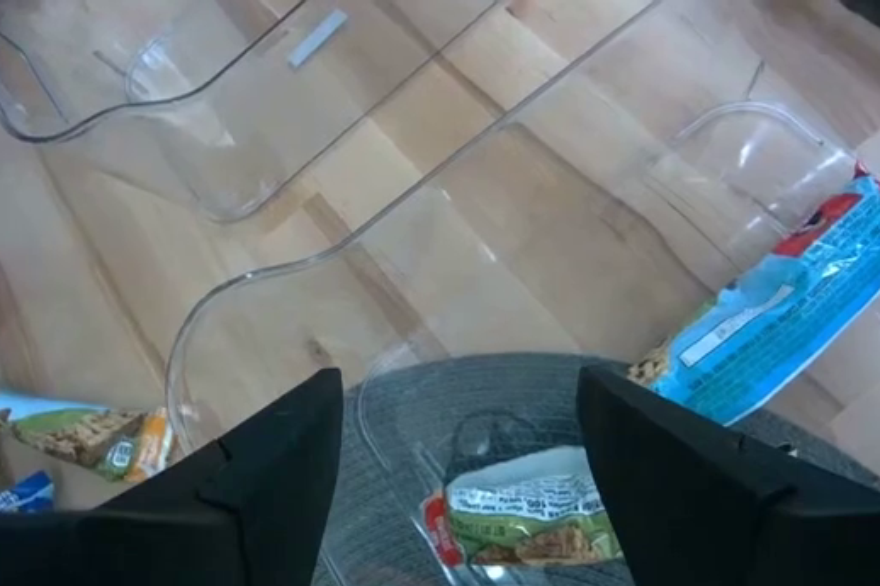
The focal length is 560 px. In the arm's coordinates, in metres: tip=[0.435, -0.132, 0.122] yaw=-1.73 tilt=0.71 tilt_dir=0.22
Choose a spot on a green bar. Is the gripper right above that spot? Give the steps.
Green bar: pixel (534, 508)
Where the gripper would land: (540, 433)
Offset right in the picture ~ -0.002 m
Offset up in the picture ~ -0.028 m
Picture right, in the arm's axes = (cos(yaw), sin(yaw)) = (cos(-1.73), sin(-1.73)) = (-0.159, -0.987)
Picture up, in the arm's axes = (-sin(yaw), cos(yaw)) = (0.987, -0.159)
Move = offset right * picture right + offset up * picture up = -0.002 * (-0.159, -0.987) + (-0.028) * (0.987, -0.159) = (-0.027, 0.006) m
New position = tip + move = (0.435, -0.132) + (-0.027, 0.006) = (0.408, -0.126) m
Distance to move = sqrt((-0.027)**2 + 0.006**2) = 0.028 m
Lined up (within 0.02 m)? 0.028 >= 0.02, so no
